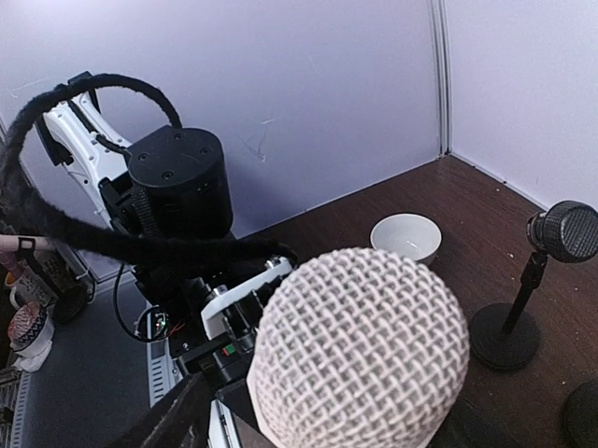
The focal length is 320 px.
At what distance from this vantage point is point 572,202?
0.523ft

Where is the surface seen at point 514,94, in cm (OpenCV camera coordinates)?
(46.0, -27.8, 54.9)

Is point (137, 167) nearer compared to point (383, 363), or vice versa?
point (383, 363)

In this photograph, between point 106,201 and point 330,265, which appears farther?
point 106,201

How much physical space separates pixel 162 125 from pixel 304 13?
366 mm

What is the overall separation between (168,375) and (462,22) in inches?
37.27

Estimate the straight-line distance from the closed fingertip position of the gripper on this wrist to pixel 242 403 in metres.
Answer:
0.08

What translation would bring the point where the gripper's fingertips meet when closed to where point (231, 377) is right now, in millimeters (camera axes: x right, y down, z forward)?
(-39, 26, 56)

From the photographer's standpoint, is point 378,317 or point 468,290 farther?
point 468,290

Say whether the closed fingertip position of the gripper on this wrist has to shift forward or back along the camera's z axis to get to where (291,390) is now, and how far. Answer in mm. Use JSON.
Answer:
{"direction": "back", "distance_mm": 30}

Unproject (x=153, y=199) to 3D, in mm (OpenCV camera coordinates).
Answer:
(-84, -13, 165)

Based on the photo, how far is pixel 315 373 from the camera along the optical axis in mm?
62

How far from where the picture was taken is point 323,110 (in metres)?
0.68

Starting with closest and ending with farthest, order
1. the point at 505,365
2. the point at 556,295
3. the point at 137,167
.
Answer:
the point at 137,167 < the point at 505,365 < the point at 556,295

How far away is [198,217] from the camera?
0.585ft

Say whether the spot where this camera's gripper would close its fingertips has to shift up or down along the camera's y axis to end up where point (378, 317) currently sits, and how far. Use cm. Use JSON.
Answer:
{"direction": "up", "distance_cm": 3.4}

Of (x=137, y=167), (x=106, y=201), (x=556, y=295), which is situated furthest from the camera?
(x=556, y=295)

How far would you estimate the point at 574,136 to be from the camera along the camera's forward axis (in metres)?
0.44

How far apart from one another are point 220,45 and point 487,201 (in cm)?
63.9

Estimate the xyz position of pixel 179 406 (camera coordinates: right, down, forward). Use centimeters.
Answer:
(-3.3, 4.9, 7.0)

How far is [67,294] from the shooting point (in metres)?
0.62

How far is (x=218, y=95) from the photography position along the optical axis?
0.58 metres

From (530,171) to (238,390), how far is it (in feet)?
2.40

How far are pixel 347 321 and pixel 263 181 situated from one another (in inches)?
26.17

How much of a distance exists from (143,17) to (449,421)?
66.0cm

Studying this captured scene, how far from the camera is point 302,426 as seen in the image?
60 mm

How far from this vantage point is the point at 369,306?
6.7 centimetres
